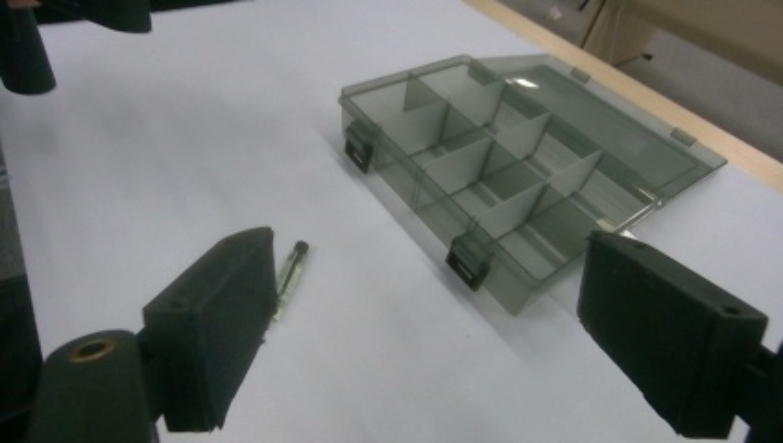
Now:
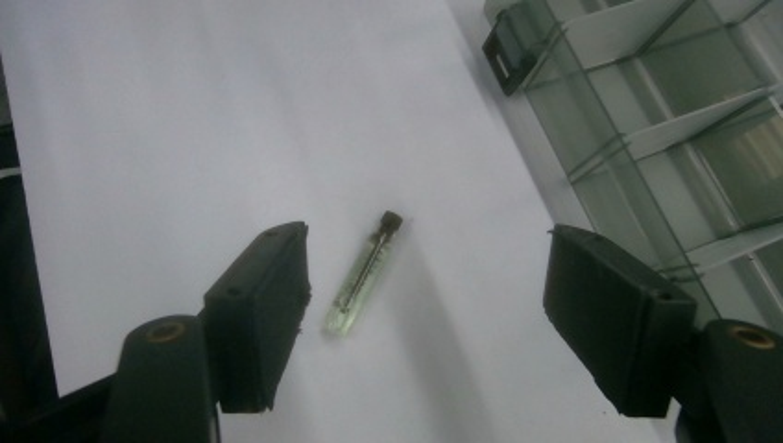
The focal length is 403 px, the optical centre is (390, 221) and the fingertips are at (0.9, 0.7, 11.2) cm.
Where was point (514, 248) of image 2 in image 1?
[387, 254]
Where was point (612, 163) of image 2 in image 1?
[435, 198]
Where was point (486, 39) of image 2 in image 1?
[345, 146]
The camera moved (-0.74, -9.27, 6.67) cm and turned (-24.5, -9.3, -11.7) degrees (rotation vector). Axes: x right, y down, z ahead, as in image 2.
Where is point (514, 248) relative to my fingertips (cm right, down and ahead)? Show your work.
In image 1: (387, 254)
Lens distortion: small
Without the rotation = (387, 254) rotated by (24.5, 9.3, 11.7) degrees = (467, 82)
Disparity in y = 82 - 248 = -166 px
Pixels from centre = 82 - 221 = -139 px
Depth = (focal length * move down - pixels from centre * move ahead) / disparity = (403 * (-9.27) - (-139) * 6.67) / (-166) = (-3735.81 - (-927.13)) / (-166) = -2808.68 / (-166) = 16.9 cm
Right of the camera = (x - centre x) * depth / focal length = (514 - 390) * 16.9 / 403 = 5.2 cm
Down from the camera = (y - centre y) * depth / focal length = (248 - 221) * 16.9 / 403 = 1.1 cm
From the fingertips = (right, down, depth) - fingertips = (5.2, 1.1, 16.9) - (0.9, 0.7, 11.2) = (4.3, 0.4, 5.7) cm
If I closed now, would that point be between the fingertips? no
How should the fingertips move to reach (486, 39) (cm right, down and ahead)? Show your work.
In image 1: (345, 146)
Lens distortion: small
Without the rotation = (345, 146) rotated by (24.5, 9.3, 11.7) degrees = (448, -63)
Disparity in y = -63 - 39 = -102 px
Pixels from centre = -63 - 221 = -284 px
Depth = (focal length * move down - pixels from centre * move ahead) / disparity = (403 * (-9.27) - (-284) * 6.67) / (-102) = (-3735.81 - (-1894.28)) / (-102) = -1841.53 / (-102) = 18.1 cm
Right of the camera = (x - centre x) * depth / focal length = (486 - 390) * 18.1 / 403 = 4.3 cm
Down from the camera = (y - centre y) * depth / focal length = (39 - 221) * 18.1 / 403 = -8.2 cm
From the fingertips = (right, down, depth) - fingertips = (4.3, -8.2, 18.1) - (0.9, 0.7, 11.2) = (3.4, -8.9, 6.9) cm
If I closed now, would that point be between the fingertips? no
